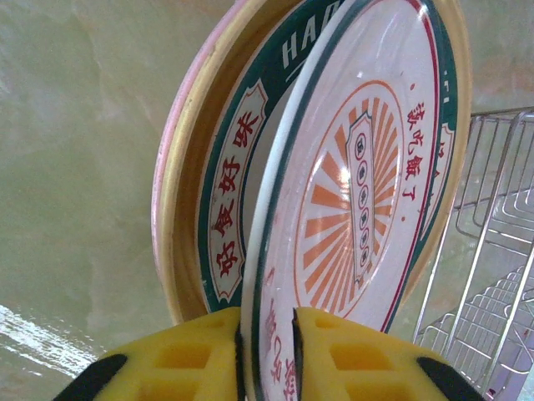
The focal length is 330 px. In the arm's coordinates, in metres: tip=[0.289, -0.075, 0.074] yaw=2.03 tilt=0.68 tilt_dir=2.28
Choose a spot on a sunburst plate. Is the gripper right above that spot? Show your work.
Sunburst plate: pixel (359, 184)
Where the gripper would land: (223, 263)
Offset right in the image ≈ 0.068 m
Offset up in the image ≈ 0.018 m
Image right, in the arm's axes = (cos(yaw), sin(yaw)) = (cos(2.03), sin(2.03)) = (-0.443, 0.896)
Image up, in the arm's axes = (-sin(yaw), cos(yaw)) = (-0.896, -0.443)
Move = offset right × image right + offset up × image up = 0.068 × (-0.443, 0.896) + 0.018 × (-0.896, -0.443) = (-0.046, 0.053) m
New position = tip + move = (0.289, -0.075) + (-0.046, 0.053) = (0.243, -0.022) m
Distance to move = √((-0.046)² + 0.053²) = 0.070 m
Lined up (within 0.02 m)? 0.070 ≥ 0.02, so no
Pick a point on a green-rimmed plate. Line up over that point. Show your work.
Green-rimmed plate: pixel (229, 192)
Where the gripper would land: (223, 263)
Offset right in the image ≈ 0.005 m
Offset up in the image ≈ 0.024 m
Image right, in the arm's axes = (cos(yaw), sin(yaw)) = (cos(2.03), sin(2.03)) = (-0.443, 0.896)
Image up, in the arm's axes = (-sin(yaw), cos(yaw)) = (-0.896, -0.443)
Move = offset right × image right + offset up × image up = 0.005 × (-0.443, 0.896) + 0.024 × (-0.896, -0.443) = (-0.024, -0.006) m
New position = tip + move = (0.289, -0.075) + (-0.024, -0.006) = (0.265, -0.081) m
Distance to move = √((-0.024)² + (-0.006)²) = 0.025 m
Lined up to begin with (within 0.02 m)? 0.025 ≥ 0.02, so no
